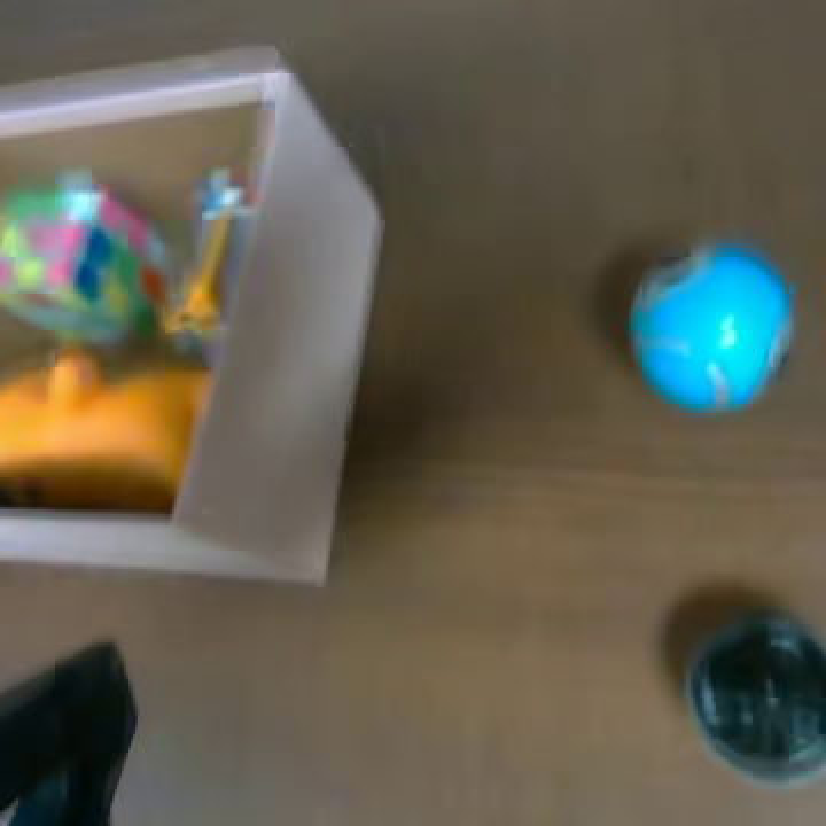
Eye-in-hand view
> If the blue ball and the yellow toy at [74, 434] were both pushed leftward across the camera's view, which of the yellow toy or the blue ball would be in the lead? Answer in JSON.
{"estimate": "the yellow toy"}
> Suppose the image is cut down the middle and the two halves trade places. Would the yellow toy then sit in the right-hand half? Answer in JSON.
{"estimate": "yes"}
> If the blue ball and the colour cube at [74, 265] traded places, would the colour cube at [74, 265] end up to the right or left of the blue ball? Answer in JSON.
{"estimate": "right"}
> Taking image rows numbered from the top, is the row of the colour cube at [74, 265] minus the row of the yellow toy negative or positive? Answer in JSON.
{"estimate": "negative"}
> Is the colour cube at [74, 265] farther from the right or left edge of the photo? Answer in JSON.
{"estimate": "right"}
